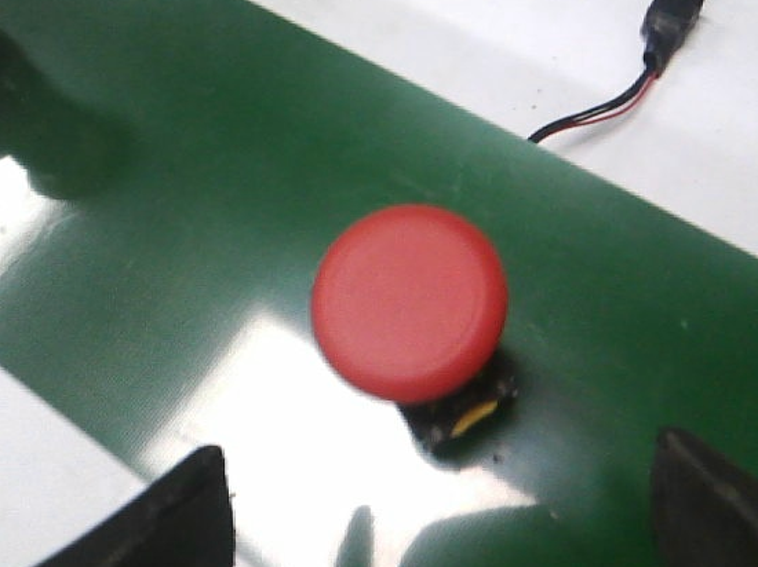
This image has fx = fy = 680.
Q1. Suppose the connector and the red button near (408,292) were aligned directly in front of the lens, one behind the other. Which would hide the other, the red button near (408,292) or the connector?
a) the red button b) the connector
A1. a) the red button

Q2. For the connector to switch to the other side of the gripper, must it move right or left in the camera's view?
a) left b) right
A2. a) left

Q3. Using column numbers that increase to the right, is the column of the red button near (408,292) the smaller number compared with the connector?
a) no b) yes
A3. b) yes

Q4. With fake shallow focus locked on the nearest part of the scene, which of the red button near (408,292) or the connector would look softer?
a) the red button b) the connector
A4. b) the connector

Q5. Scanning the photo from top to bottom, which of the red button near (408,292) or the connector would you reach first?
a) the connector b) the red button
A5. a) the connector

